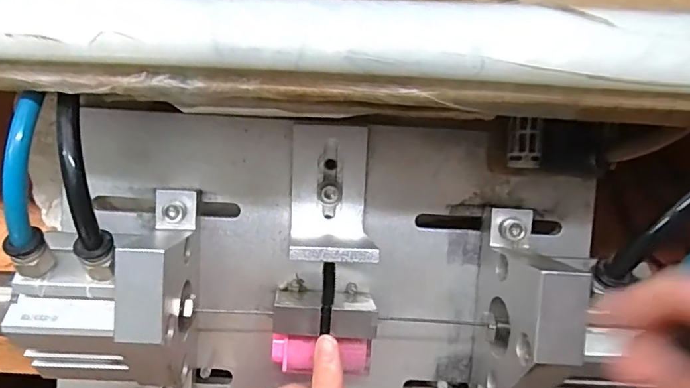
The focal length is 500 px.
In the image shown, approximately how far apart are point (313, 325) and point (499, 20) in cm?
15.0

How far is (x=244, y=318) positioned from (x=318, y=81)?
0.459ft

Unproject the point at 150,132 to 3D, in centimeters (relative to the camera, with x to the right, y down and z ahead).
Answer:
(-10.1, -3.2, 25.2)

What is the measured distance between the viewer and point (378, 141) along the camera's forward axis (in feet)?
0.86

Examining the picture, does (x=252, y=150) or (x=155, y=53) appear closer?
(x=155, y=53)

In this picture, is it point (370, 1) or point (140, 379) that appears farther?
point (140, 379)

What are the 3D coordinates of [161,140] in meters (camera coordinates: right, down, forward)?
(-0.095, -0.027, 0.253)

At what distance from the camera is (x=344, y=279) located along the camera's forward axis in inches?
10.47

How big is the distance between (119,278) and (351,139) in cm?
12.7

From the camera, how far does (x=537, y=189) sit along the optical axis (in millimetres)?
270

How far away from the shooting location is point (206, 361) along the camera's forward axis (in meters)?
0.26

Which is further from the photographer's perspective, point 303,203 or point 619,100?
point 303,203

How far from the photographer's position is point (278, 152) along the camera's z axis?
0.26m

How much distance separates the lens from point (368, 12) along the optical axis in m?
0.17

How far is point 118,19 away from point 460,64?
0.386 feet

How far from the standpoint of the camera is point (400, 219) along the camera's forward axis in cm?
26.5

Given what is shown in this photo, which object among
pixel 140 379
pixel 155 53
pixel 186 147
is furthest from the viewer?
pixel 186 147

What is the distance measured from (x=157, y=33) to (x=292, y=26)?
46mm

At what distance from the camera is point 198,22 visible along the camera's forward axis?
0.554ft

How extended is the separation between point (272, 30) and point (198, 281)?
0.14 m

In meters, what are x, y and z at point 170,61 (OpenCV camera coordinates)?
(-0.060, -0.046, 0.169)

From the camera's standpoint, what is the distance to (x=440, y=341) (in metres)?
0.27

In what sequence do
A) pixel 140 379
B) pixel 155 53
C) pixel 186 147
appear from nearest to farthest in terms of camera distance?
pixel 155 53 → pixel 140 379 → pixel 186 147
